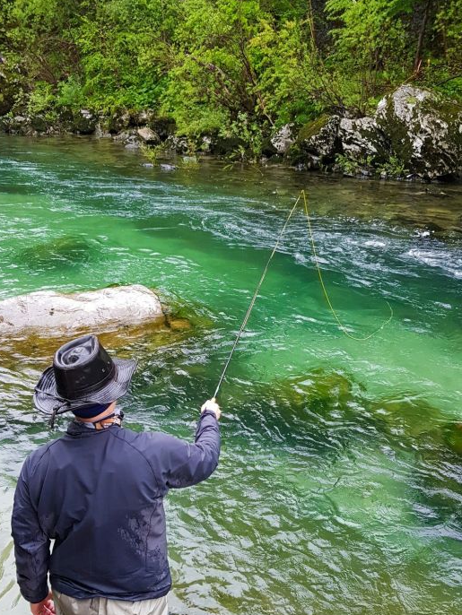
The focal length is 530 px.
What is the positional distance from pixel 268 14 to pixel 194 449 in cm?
1982

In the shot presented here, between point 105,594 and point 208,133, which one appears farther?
point 208,133

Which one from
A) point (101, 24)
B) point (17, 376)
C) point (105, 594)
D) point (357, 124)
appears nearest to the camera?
point (105, 594)

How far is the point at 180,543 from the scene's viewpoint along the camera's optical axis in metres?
3.95

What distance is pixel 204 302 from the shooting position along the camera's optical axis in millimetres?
8695

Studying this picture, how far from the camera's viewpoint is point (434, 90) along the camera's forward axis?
1707cm

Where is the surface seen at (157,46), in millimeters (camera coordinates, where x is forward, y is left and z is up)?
(23021, 3044, 10697)

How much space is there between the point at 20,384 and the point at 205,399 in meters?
2.20

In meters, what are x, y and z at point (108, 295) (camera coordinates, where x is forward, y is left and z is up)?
(7.73, 1.78, 0.16)

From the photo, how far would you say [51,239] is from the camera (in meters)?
11.6

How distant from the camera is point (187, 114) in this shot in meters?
21.5

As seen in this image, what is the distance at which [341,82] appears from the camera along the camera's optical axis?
60.8ft

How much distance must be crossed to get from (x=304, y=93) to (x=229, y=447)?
16.7 metres

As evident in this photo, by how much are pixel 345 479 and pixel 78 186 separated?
1398cm

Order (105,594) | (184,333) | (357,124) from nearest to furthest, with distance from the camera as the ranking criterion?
(105,594)
(184,333)
(357,124)

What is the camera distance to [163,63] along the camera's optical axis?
76.5 ft

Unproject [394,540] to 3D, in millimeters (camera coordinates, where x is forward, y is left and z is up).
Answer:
(4027, -1274, -1816)

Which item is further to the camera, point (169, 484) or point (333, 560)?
point (333, 560)

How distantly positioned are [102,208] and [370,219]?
6.75 metres

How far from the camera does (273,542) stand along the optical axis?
3978 millimetres

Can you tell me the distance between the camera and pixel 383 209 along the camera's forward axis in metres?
13.9

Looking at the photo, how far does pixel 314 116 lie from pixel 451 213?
8.12m

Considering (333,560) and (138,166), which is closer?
(333,560)
